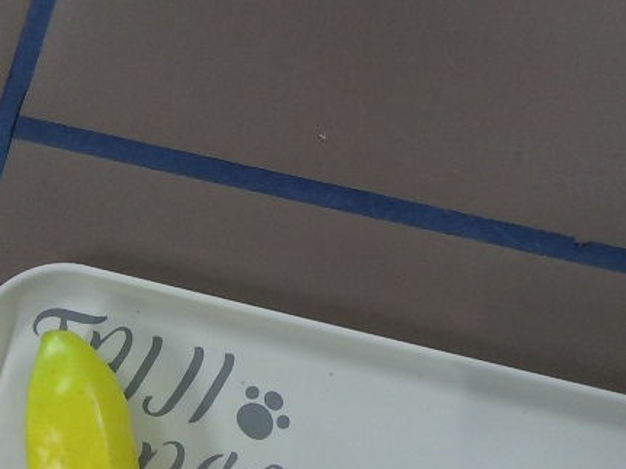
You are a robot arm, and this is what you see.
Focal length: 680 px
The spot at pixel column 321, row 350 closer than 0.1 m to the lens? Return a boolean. False
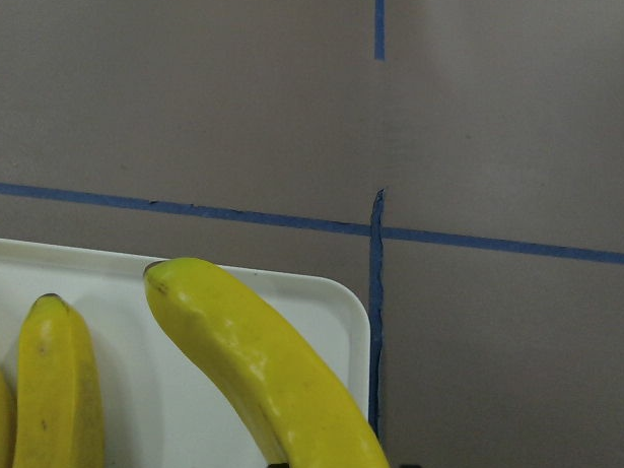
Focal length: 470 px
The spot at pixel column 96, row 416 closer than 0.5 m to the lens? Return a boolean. True
